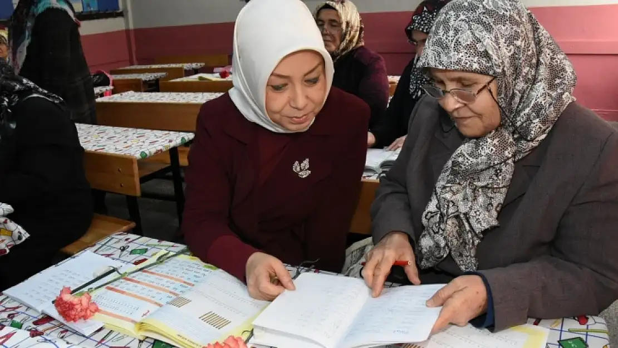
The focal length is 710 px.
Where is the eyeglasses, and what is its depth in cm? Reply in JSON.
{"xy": [455, 92], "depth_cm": 130.9}
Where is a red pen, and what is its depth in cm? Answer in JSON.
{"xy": [395, 263], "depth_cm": 136.0}
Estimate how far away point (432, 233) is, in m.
1.42
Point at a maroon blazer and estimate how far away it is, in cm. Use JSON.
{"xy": [284, 191], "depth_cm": 157.0}
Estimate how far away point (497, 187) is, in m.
1.33
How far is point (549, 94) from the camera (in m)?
1.28
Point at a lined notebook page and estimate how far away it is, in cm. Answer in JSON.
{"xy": [59, 279], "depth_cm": 141.2}
